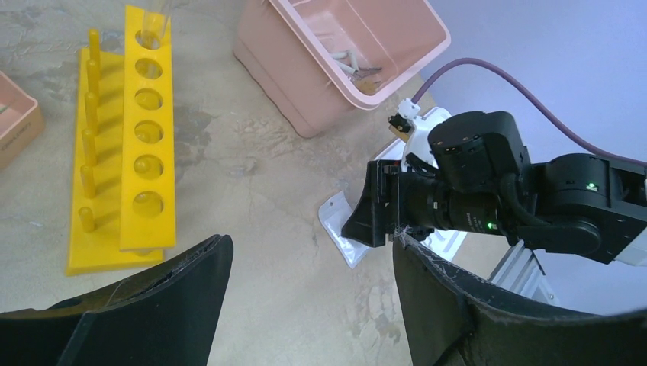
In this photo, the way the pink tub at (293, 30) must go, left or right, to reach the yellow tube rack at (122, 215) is left.
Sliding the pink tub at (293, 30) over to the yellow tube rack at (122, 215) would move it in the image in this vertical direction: down.
